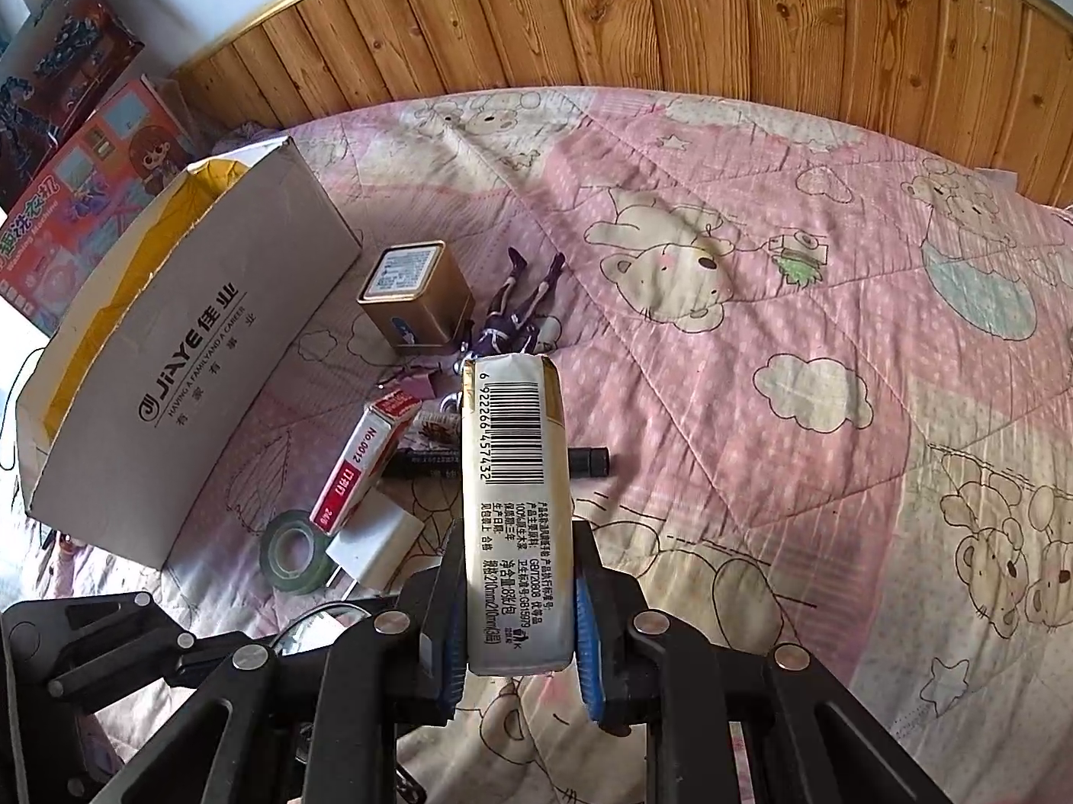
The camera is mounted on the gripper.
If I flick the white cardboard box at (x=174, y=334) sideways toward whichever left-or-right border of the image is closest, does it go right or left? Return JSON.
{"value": "left"}
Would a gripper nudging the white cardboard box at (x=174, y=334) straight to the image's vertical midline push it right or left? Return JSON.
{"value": "right"}
